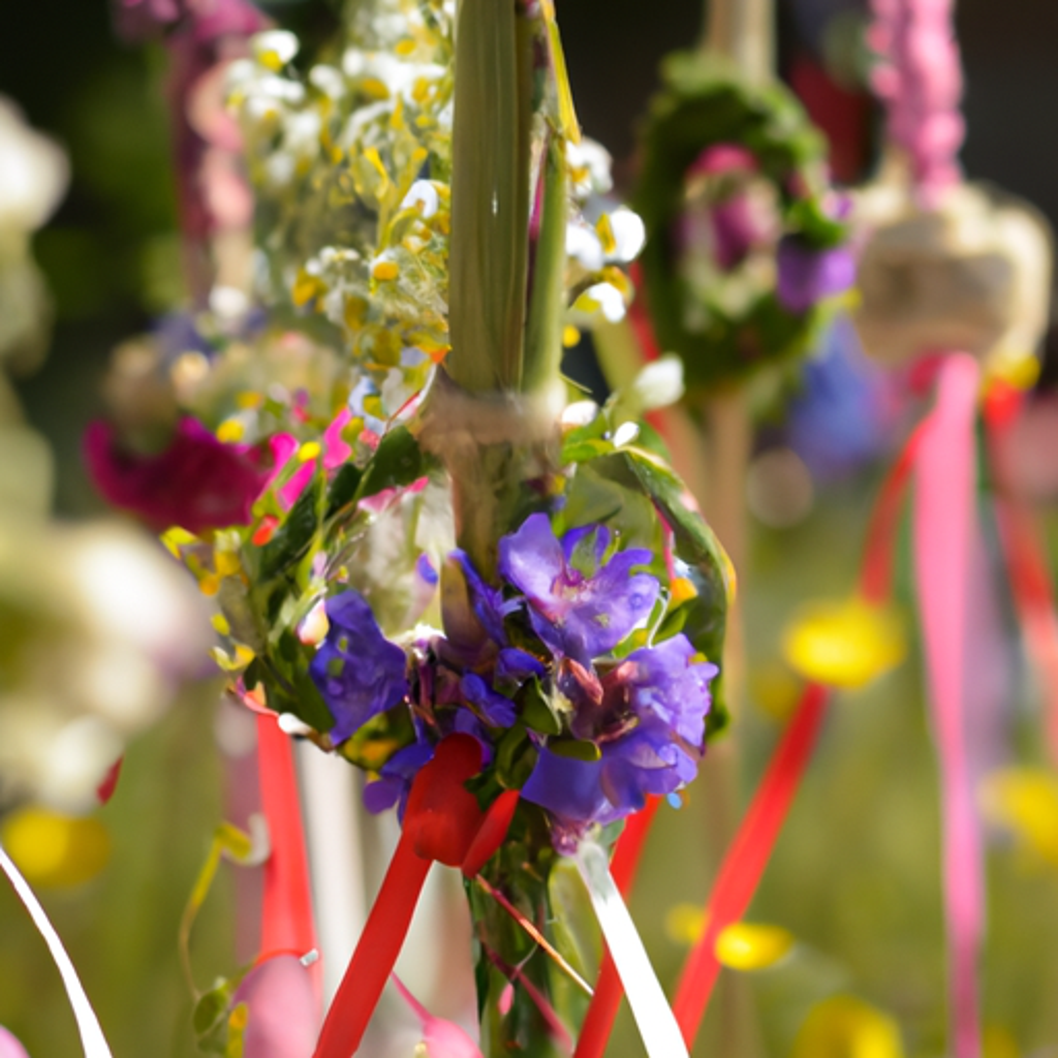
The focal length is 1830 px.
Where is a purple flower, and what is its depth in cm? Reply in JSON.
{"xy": [631, 736], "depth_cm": 41.1}
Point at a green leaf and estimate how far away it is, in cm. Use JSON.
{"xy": [687, 548], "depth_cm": 43.2}
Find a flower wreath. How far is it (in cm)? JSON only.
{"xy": [796, 203], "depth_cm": 63.5}
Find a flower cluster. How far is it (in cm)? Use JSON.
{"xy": [530, 680], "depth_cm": 40.9}
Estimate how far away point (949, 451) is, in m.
0.674
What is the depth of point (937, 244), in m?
0.644
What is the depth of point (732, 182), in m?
0.650
